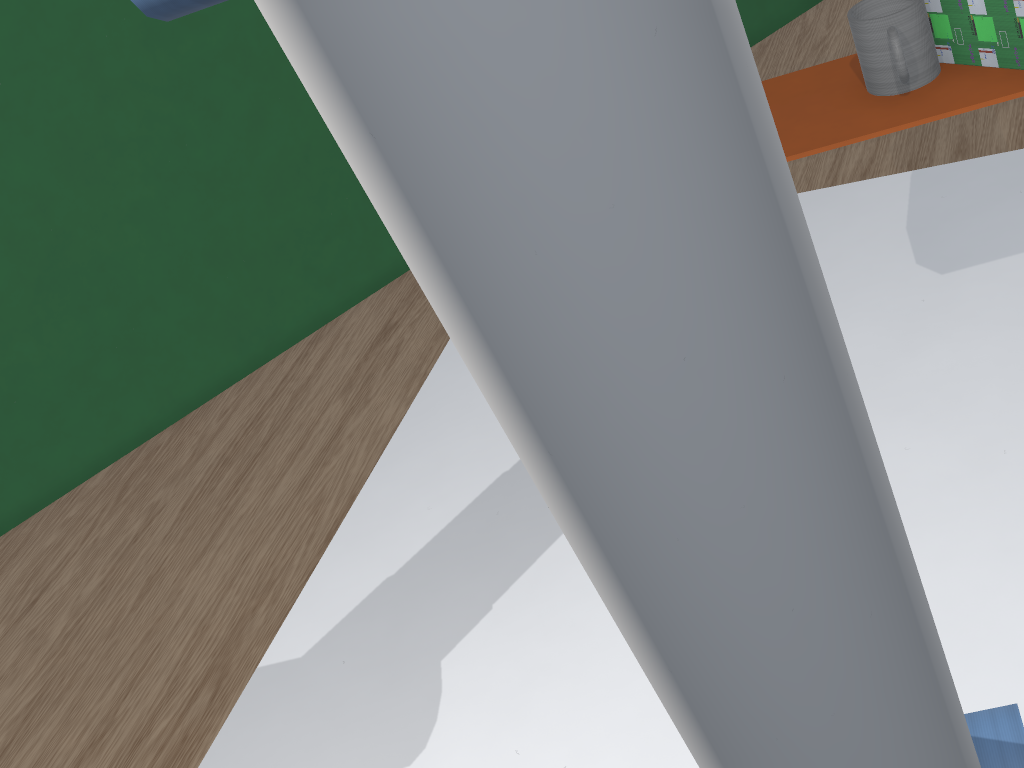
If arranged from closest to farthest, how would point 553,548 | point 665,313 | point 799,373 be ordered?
point 665,313 → point 799,373 → point 553,548

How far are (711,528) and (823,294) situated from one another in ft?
0.12

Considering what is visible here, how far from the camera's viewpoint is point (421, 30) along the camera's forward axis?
16.2 centimetres

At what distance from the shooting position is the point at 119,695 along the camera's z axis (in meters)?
2.52

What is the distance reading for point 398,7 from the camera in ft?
0.52

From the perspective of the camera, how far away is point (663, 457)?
0.21 m

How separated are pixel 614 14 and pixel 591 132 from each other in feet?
0.04

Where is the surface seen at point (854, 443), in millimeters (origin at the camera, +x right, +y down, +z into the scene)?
(51, 9, 233)

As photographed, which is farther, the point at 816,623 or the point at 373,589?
the point at 373,589

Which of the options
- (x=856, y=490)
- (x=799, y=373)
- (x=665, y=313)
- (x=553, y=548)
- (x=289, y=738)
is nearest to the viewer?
(x=665, y=313)

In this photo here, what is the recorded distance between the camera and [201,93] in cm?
321.2

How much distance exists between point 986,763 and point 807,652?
0.11 m

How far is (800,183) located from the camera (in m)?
3.23

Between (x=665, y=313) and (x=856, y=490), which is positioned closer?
(x=665, y=313)

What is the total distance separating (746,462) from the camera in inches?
8.49

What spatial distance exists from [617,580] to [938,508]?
580mm

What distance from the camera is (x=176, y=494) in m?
3.05

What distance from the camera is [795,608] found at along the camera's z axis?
0.785 ft

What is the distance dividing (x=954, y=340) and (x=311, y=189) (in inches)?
102.82

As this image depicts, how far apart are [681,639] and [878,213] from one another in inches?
34.44

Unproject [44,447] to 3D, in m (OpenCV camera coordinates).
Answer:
(-0.940, 0.128, 3.177)

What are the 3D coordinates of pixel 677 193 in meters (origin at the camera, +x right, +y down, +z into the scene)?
(0.019, -0.022, 0.184)

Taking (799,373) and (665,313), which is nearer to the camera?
(665,313)
